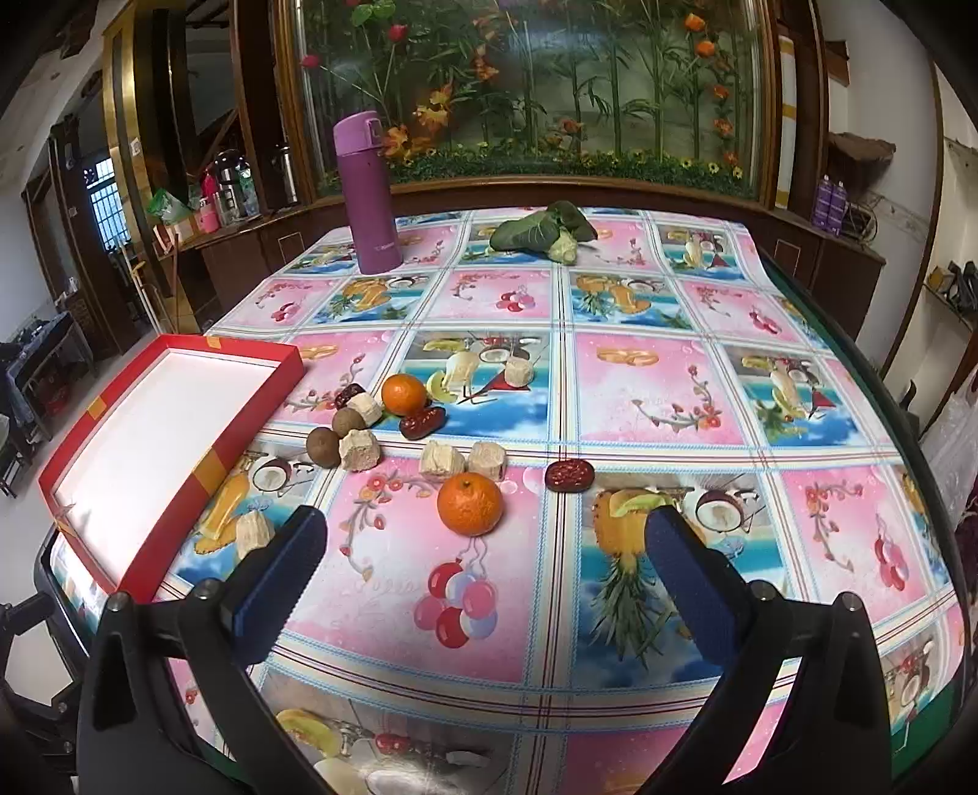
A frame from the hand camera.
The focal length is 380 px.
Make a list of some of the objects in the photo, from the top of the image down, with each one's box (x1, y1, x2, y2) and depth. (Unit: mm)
- purple thermos bottle: [334, 111, 402, 274]; 384 mm
- beige dried root cube: [504, 356, 534, 388]; 271 mm
- beige dried root cube: [347, 392, 383, 427]; 249 mm
- dried red date: [399, 406, 447, 440]; 241 mm
- beige dried root cube: [340, 429, 381, 471]; 220 mm
- beige dried root cube: [419, 440, 465, 479]; 204 mm
- beige dried root cube: [468, 441, 506, 481]; 213 mm
- dried red date: [545, 459, 595, 493]; 200 mm
- beige dried root cube: [235, 510, 273, 560]; 171 mm

